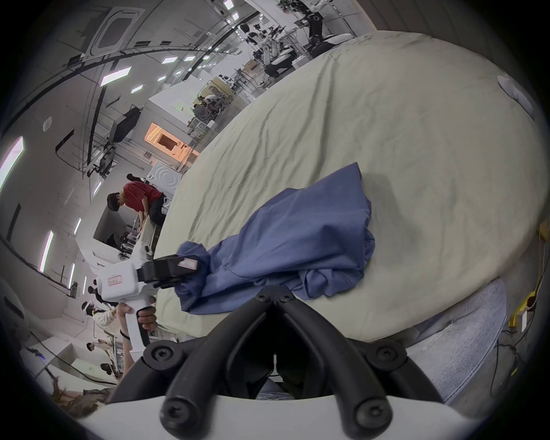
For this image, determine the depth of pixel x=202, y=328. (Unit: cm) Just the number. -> 28.4
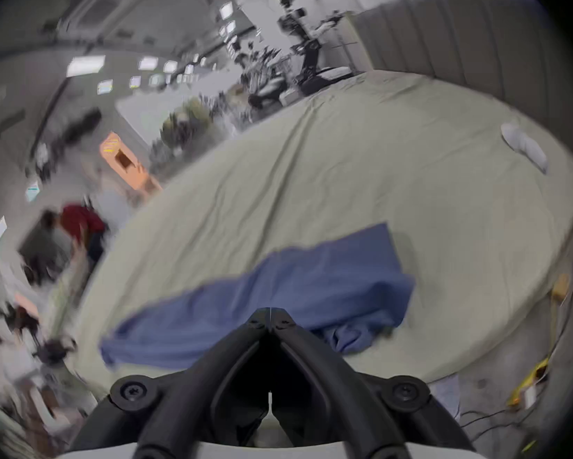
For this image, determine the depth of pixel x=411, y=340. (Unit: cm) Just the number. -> 16.1
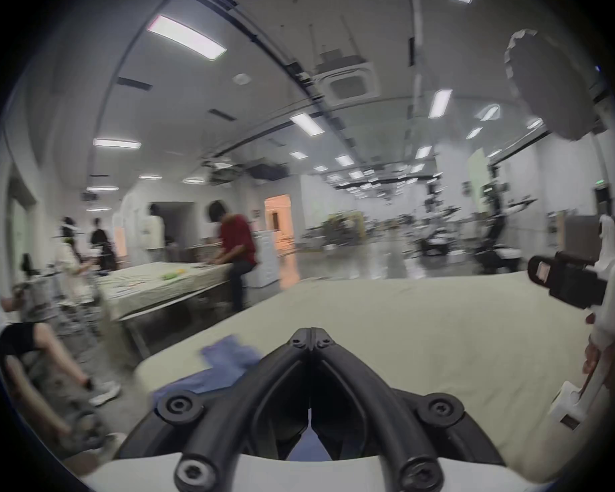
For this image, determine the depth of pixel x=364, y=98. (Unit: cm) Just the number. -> 289.7
